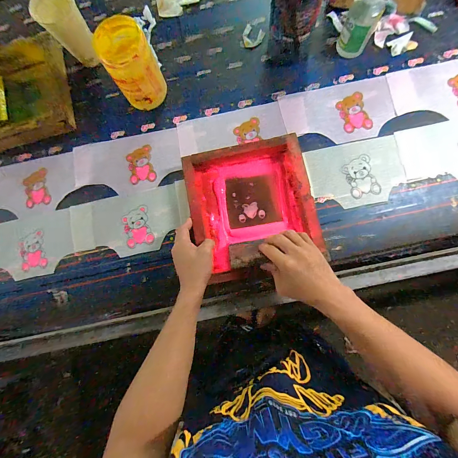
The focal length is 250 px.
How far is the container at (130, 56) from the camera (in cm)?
51.0
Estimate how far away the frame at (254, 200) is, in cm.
50.2
